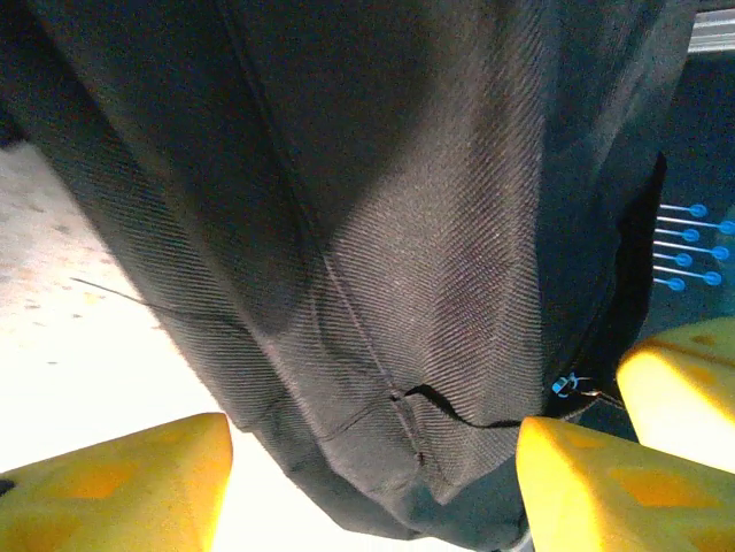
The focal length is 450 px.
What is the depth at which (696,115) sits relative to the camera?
65.7cm

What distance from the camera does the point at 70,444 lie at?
0.461 ft

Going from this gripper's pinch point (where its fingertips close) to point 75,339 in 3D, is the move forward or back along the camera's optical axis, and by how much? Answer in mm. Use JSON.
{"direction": "forward", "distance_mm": 42}

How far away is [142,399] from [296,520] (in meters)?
0.127

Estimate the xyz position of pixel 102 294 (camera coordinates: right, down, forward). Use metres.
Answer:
(-0.082, 0.006, 0.138)

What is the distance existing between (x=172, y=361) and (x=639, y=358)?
0.494ft

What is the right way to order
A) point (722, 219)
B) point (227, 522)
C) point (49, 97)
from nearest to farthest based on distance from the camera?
point (49, 97) < point (227, 522) < point (722, 219)

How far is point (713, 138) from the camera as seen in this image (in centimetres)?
64.2

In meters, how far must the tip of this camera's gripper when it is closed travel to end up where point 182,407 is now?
0.106

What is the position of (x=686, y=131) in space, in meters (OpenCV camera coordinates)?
(0.478, -0.215, 0.663)

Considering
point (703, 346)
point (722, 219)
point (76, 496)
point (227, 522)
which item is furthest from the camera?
point (722, 219)

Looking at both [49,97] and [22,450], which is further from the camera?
[22,450]

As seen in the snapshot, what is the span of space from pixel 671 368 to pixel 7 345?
6.96 inches

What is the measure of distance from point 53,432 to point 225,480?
0.266 ft

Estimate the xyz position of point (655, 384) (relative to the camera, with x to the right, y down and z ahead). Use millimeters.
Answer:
(76, 29, 117)

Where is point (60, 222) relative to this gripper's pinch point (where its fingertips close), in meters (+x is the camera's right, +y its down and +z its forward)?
(-0.088, -0.049, 0.031)

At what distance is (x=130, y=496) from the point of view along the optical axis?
61 mm

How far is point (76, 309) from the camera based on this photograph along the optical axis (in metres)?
0.133

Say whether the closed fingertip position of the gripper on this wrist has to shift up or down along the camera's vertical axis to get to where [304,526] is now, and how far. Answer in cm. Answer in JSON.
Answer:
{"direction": "down", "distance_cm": 10.4}

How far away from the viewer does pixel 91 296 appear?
13.5 cm

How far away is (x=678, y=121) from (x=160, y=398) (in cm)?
79.7

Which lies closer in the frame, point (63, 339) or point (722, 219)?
point (63, 339)

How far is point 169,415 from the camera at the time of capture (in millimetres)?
165

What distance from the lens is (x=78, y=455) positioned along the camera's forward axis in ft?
0.233

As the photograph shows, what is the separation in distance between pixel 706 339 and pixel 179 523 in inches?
5.11

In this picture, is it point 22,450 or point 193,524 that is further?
point 22,450

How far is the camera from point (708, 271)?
632 millimetres
